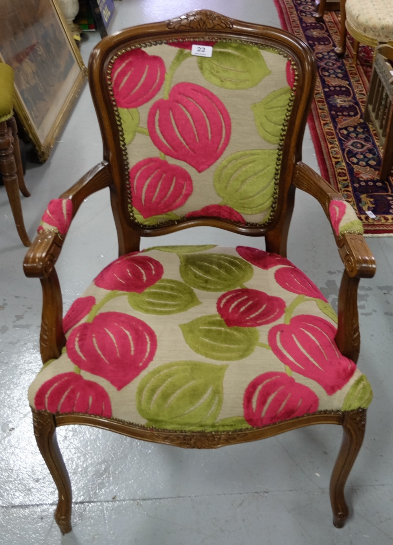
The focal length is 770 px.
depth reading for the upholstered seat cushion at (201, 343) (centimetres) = 142
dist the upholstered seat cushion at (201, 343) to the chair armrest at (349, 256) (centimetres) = 31
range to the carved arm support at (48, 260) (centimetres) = 135
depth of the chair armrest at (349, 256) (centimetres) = 135
